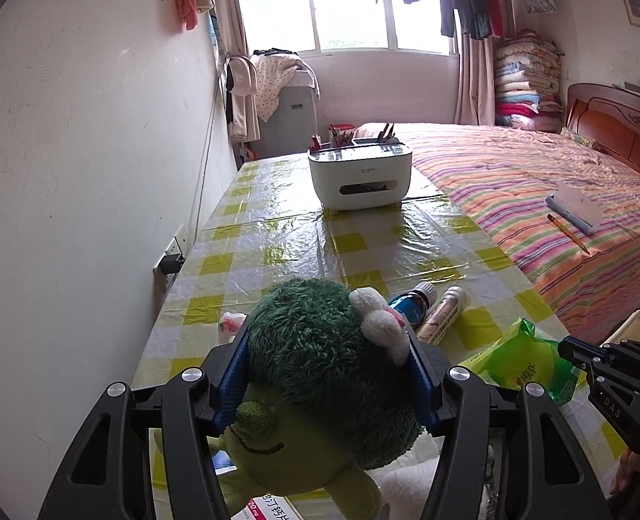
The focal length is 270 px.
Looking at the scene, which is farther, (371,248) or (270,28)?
(270,28)

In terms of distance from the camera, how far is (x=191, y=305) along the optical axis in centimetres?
36.8

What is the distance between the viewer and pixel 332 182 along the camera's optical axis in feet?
1.608

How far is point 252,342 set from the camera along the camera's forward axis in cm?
9.6

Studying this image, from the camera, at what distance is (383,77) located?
2.225m

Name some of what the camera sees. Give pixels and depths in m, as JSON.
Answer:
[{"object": "green plush toy", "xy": [322, 363], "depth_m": 0.082}]

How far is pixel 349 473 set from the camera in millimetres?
77

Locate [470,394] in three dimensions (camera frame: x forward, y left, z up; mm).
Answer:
(60, -41, -37)

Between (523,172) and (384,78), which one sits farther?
(384,78)

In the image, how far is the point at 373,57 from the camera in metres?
2.101

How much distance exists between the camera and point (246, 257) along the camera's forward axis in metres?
0.456

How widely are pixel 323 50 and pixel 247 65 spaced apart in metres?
1.254

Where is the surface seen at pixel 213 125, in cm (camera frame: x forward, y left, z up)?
(122.2, 55.8, 70.1)

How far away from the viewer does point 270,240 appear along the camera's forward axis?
0.493 m

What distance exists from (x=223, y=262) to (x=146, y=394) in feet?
1.322

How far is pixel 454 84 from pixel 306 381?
3.228 metres

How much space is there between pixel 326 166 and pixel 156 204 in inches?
21.46

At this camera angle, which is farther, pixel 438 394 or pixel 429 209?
pixel 429 209
